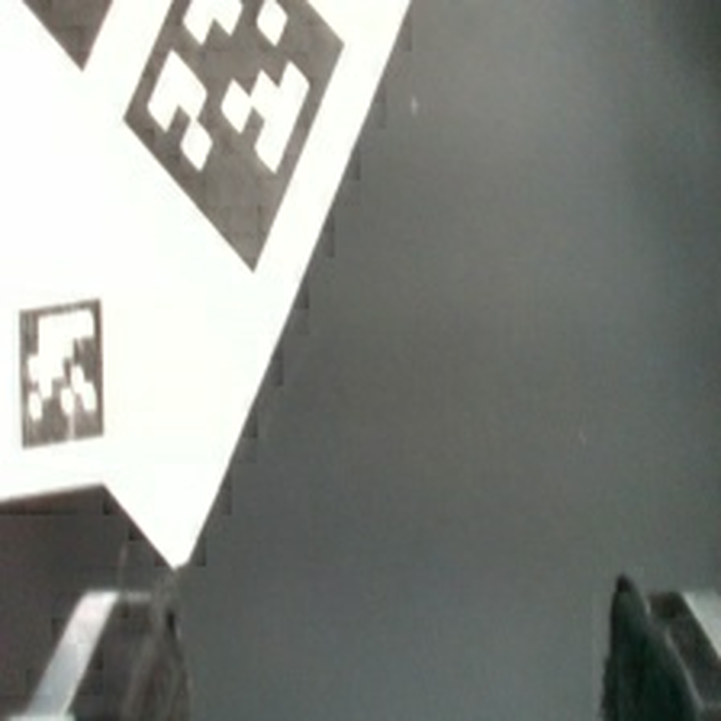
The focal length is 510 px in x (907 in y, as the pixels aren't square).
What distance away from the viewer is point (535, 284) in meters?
0.150

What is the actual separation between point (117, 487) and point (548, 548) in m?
0.125

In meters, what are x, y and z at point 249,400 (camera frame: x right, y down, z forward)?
(-0.034, 0.008, 0.149)

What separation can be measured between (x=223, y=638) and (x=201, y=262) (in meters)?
0.062

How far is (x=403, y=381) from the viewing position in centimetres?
14.9

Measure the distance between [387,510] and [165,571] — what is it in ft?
0.213

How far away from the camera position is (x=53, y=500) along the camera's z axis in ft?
0.487

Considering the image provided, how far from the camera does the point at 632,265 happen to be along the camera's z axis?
15.0cm

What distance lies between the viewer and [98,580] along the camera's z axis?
5.80 inches

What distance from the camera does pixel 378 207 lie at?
0.494 ft

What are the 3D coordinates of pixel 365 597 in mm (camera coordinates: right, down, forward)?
(0, 39, 147)

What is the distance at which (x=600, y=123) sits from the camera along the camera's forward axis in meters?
0.151

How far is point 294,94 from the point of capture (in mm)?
152

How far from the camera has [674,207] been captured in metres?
0.150

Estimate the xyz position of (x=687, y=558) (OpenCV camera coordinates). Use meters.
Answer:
(0.093, 0.033, 0.147)

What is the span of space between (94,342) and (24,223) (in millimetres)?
30

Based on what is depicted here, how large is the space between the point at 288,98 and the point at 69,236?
0.225 ft

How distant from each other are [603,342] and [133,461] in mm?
138
